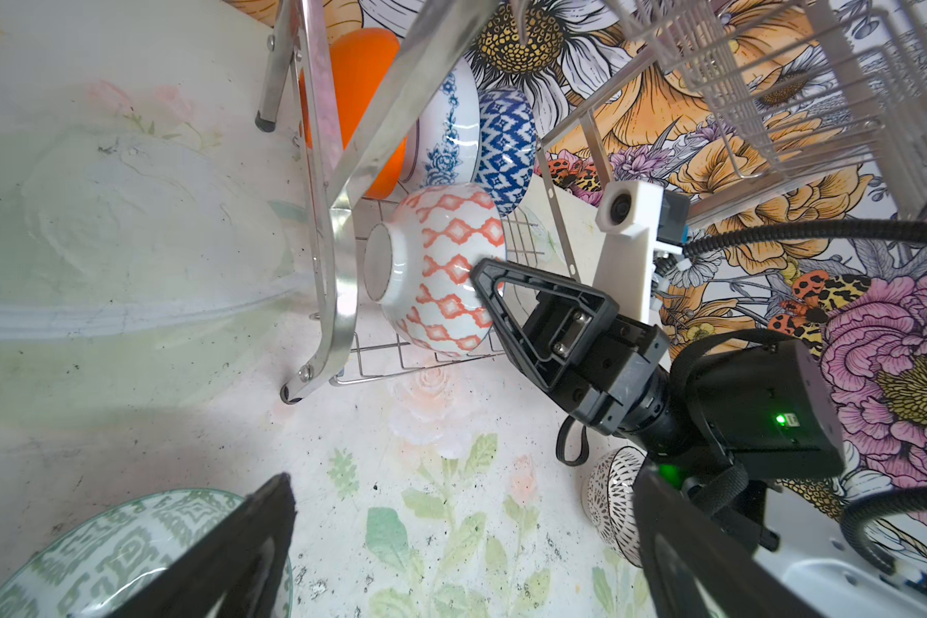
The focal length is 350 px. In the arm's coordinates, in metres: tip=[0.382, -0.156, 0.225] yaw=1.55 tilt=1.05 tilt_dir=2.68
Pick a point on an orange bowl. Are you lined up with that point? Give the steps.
Orange bowl: at (359, 90)
Going straight down, the gripper lands at: (284, 481)
Gap right in the image ≈ -0.027 m (as if seen from straight overhead; perspective puts the point's pixel right of the landing spot)
Gap up in the image ≈ 0.213 m
Image right, in the arm's axes = (cos(yaw), sin(yaw)) = (cos(1.55), sin(1.55)) = (0.021, 1.000)
Image up, in the arm's axes = (-sin(yaw), cos(yaw)) = (-1.000, 0.021)
Move = gap right × image right + gap up × image up = -0.027 × (0.021, 1.000) + 0.213 × (-1.000, 0.021) = (-0.214, -0.023) m
New position = tip + move = (0.382, -0.156) + (-0.214, -0.023) = (0.168, -0.179) m
Distance to move = √((-0.214)² + (-0.023)²) = 0.215 m
Lined up (within 0.02 m)? 0.215 ≥ 0.02, so no
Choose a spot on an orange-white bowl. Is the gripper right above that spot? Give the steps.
Orange-white bowl: at (444, 268)
Going straight down, the gripper lands at: (284, 481)
Gap right in the image ≈ 0.030 m
Gap up in the image ≈ 0.103 m
Image right, in the arm's axes = (cos(yaw), sin(yaw)) = (cos(1.55), sin(1.55)) = (0.021, 1.000)
Image up, in the arm's axes = (-sin(yaw), cos(yaw)) = (-1.000, 0.021)
Move = gap right × image right + gap up × image up = 0.030 × (0.021, 1.000) + 0.103 × (-1.000, 0.021) = (-0.102, 0.032) m
New position = tip + move = (0.382, -0.156) + (-0.102, 0.032) = (0.280, -0.124) m
Distance to move = √((-0.102)² + 0.032²) = 0.107 m
Lined up (within 0.02 m)? 0.107 ≥ 0.02, so no
